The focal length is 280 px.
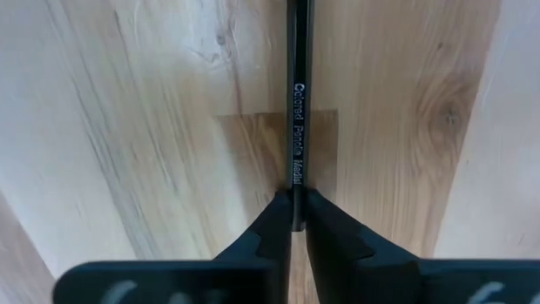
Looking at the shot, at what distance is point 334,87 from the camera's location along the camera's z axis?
3.59 inches

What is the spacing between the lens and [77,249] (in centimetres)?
12.5

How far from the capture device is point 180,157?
0.10 m

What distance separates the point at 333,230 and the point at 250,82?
0.168 ft

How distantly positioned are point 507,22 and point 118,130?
12.7 cm

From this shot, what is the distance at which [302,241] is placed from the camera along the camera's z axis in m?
0.12

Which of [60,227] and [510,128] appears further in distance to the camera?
[60,227]

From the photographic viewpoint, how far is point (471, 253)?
0.416 ft

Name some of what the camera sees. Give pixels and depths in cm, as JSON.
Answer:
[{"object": "slim black pencil", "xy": [300, 126], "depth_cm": 9.4}]

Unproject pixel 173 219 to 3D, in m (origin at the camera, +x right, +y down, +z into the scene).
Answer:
(-0.040, 0.028, 0.117)

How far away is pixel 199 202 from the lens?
113 millimetres

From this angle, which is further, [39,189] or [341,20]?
[39,189]

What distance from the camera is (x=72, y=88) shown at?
0.09 m

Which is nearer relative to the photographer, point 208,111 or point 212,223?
point 208,111

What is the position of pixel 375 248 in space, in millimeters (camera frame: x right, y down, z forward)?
(24, 22, 62)

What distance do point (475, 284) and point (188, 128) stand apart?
86 mm

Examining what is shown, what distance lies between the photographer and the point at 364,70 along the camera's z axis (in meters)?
0.09

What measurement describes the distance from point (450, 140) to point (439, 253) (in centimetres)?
5.9
